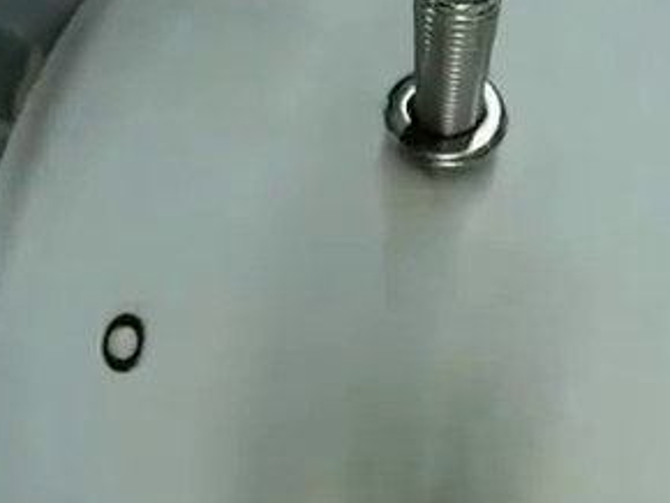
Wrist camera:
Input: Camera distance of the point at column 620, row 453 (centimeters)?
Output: 11.4 centimeters.
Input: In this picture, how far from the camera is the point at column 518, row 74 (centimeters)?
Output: 16.2 centimeters.
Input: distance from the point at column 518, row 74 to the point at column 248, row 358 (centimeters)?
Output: 13.4 centimeters.
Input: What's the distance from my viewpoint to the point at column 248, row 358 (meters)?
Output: 0.143 meters.
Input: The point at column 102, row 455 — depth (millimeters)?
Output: 142 millimeters.
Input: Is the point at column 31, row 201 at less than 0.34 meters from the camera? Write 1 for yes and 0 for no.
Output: 1
